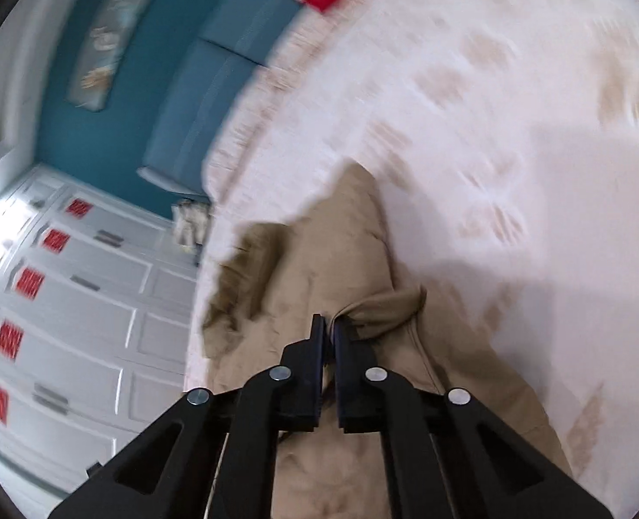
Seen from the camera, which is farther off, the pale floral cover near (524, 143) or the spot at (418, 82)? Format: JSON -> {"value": "spot at (418, 82)"}
